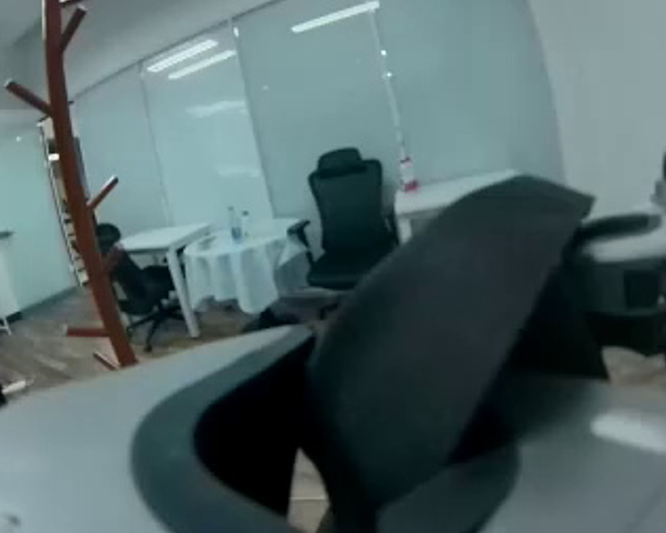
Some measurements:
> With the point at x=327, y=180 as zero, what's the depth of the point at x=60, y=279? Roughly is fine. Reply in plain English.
4 ft farther.
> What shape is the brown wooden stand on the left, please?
A tall pole with angled pegs.
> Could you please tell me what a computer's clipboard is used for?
It temporarily holds copied or cut data so that it can be pasted elsewhere.
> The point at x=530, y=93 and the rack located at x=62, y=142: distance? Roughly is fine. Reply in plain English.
Roughly 9 ft in a straight line.
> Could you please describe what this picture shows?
It shows an office-like room seen at a tilt, with dark chairs, white tables, a wooden stand with pegs, glass-like panels along the wall, and a large dark object close to the camera.
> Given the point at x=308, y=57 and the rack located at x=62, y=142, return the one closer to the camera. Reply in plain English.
The rack located at x=62, y=142, by the look of it.
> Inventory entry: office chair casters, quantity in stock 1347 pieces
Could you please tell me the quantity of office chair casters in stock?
There are 1347 pieces in stock.
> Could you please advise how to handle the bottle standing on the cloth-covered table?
Grip gently and keep upright.
